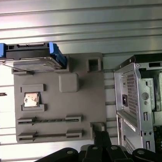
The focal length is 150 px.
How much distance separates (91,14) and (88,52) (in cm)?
9.9

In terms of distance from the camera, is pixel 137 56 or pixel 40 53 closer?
pixel 137 56

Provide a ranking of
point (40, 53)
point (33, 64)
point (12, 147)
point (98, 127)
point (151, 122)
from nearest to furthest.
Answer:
1. point (151, 122)
2. point (40, 53)
3. point (33, 64)
4. point (98, 127)
5. point (12, 147)

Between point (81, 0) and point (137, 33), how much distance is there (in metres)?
0.166

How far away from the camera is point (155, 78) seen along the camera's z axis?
20.2 cm

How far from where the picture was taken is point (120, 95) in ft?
1.178

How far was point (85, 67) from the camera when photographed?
37.0 centimetres

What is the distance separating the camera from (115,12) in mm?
378

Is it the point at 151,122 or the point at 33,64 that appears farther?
the point at 33,64

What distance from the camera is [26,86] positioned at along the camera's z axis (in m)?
0.368

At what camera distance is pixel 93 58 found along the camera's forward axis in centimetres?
33.4

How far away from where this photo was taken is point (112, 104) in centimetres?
37.2

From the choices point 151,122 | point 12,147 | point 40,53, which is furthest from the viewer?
point 12,147

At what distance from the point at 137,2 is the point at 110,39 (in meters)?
0.119

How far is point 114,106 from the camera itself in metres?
0.371

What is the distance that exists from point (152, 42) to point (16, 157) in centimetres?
44.2

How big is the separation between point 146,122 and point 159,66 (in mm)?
78

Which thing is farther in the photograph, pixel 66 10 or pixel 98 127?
pixel 66 10

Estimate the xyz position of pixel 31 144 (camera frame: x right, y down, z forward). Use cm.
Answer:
(-12.1, 15.5, 37.8)

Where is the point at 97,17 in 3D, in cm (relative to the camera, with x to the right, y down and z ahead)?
(4.2, -16.2, 38.0)

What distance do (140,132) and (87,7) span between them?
32.0cm

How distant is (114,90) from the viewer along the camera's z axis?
37.2cm

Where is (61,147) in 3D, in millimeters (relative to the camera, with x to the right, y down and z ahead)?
(-48, 163, 376)
